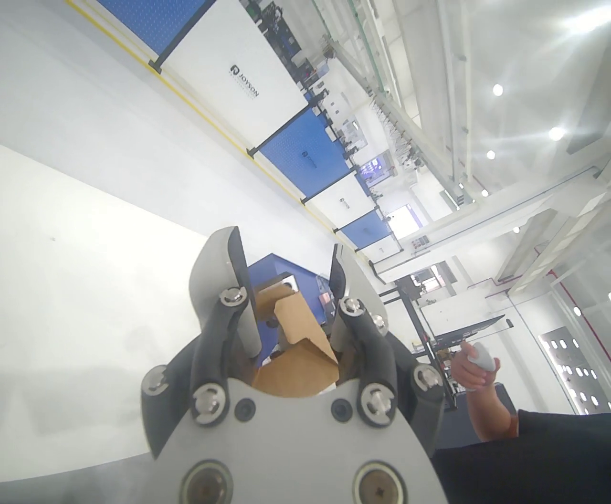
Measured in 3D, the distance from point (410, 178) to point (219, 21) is 624.4 centimetres.
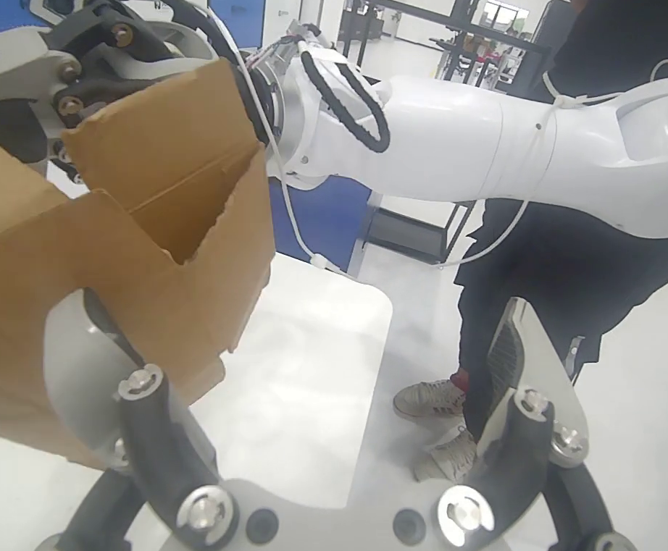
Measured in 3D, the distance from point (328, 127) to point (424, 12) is 161.3 centimetres.
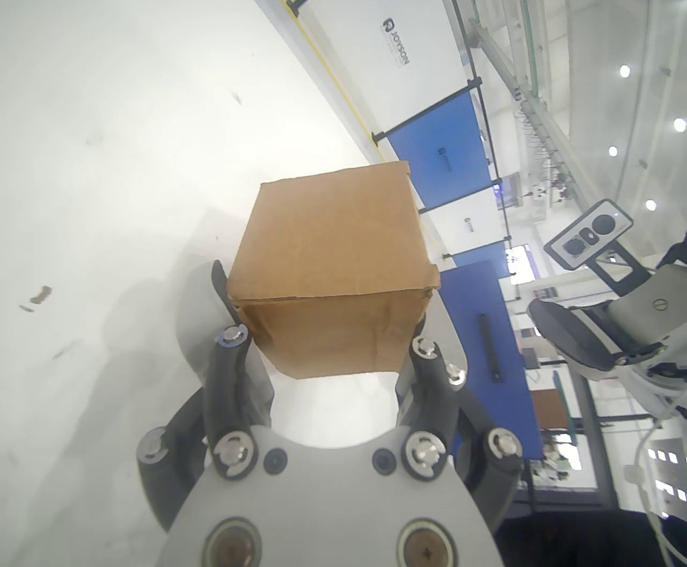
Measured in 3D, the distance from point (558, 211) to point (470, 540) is 793.1 centimetres.
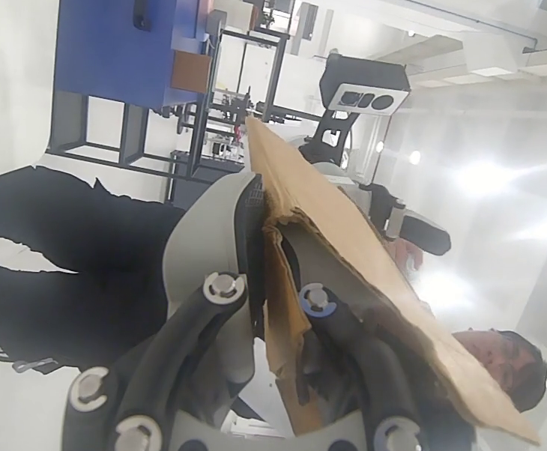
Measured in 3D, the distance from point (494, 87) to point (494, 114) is 51.8 centimetres.
